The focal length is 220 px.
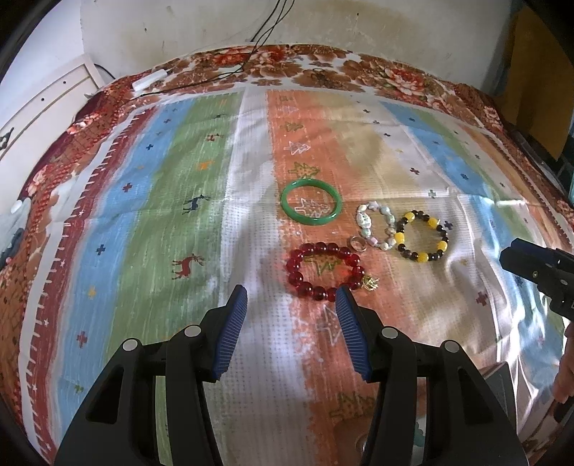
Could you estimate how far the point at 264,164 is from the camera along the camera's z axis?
0.30m

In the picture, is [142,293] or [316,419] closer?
[316,419]

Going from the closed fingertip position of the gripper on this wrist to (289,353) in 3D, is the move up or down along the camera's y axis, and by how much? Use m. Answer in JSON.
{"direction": "down", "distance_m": 0.062}

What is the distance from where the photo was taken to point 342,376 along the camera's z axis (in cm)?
15.6

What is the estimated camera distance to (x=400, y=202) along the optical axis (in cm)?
27.4

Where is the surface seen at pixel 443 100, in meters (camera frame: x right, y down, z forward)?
(0.638, -0.571, 0.625)

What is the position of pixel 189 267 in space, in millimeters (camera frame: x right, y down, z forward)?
(-101, 31, 204)

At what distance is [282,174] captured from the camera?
0.29m

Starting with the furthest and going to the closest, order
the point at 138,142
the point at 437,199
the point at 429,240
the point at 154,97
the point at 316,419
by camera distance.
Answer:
the point at 154,97
the point at 138,142
the point at 437,199
the point at 429,240
the point at 316,419

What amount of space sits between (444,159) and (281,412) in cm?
49.9

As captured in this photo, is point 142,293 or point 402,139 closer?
point 142,293

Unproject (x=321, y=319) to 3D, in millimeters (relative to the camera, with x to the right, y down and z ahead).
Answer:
(28, 74, 186)

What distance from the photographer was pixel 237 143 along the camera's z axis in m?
0.33

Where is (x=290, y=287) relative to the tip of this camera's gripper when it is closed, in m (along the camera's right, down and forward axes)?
(0.000, 0.013, 0.071)

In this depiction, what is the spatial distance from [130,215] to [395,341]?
0.31 meters

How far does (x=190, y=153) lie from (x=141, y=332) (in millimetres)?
273

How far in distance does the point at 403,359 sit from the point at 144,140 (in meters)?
0.50

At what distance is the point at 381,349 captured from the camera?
7.0 cm

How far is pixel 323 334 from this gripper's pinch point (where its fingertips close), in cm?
7.5

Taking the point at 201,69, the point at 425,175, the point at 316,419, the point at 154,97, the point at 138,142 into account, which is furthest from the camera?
the point at 201,69

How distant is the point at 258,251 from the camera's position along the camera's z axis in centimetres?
22.2

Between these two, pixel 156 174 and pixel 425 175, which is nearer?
pixel 156 174

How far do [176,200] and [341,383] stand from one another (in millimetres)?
273

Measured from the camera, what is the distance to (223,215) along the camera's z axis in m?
0.24

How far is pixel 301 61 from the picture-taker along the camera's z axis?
621mm

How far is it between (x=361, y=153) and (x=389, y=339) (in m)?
0.33

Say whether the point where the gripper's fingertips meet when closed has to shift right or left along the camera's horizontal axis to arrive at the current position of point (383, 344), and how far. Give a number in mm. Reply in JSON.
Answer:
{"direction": "right", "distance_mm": 35}
